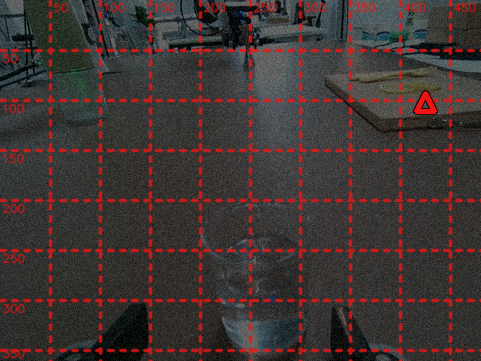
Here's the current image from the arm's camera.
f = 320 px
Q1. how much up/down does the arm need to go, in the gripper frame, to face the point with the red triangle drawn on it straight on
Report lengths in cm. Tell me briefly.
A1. Looks like 16.0 cm up.

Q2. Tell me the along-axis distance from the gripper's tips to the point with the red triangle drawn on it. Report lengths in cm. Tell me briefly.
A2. About 29.9 cm, forward only.

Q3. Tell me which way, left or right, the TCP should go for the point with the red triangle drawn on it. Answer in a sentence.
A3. It's right for the point with the red triangle drawn on it.

